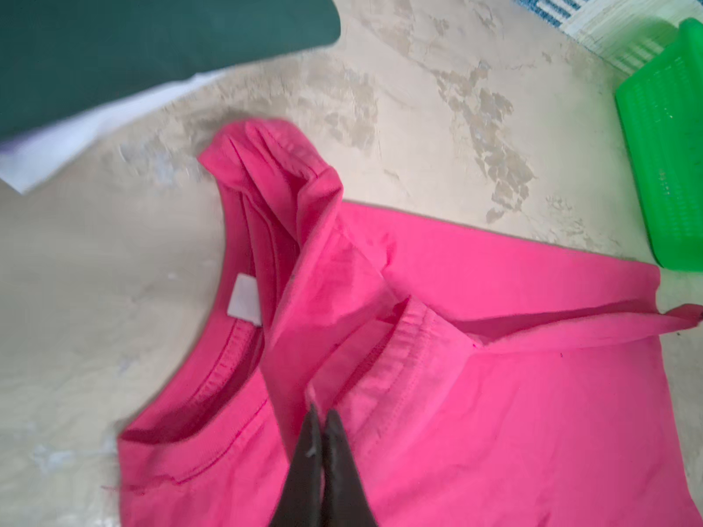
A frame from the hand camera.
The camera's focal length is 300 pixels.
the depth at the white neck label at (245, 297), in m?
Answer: Around 0.188 m.
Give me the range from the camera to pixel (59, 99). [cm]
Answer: Around 12.0 cm.
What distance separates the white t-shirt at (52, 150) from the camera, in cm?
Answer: Around 13.8 cm.
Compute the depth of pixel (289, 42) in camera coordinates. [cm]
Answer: Around 19.2 cm.
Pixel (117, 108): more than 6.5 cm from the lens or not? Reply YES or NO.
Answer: YES.
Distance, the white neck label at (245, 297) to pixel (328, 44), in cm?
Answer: Around 18.8 cm.
